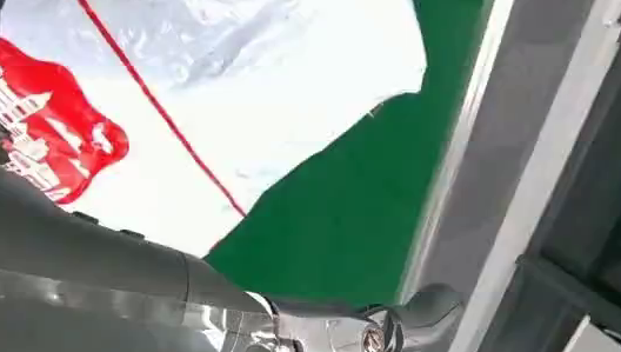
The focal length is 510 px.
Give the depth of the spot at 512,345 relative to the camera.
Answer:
Looks like 10.3 ft.
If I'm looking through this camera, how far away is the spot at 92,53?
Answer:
1.0 ft, roughly.
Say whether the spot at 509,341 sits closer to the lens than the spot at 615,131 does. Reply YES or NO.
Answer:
NO.
